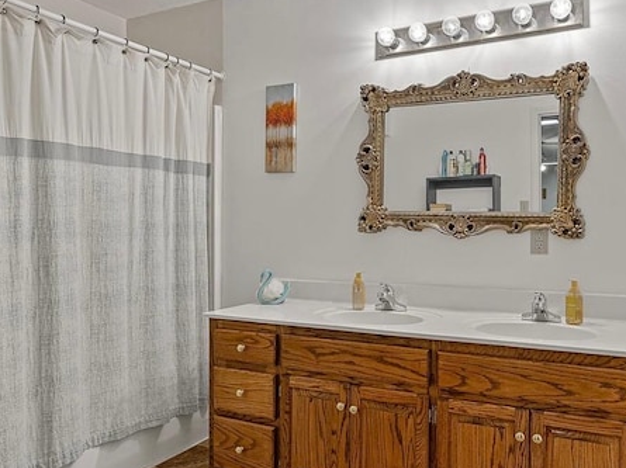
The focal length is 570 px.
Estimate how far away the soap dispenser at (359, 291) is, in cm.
272.9
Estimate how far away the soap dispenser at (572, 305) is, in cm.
229.9
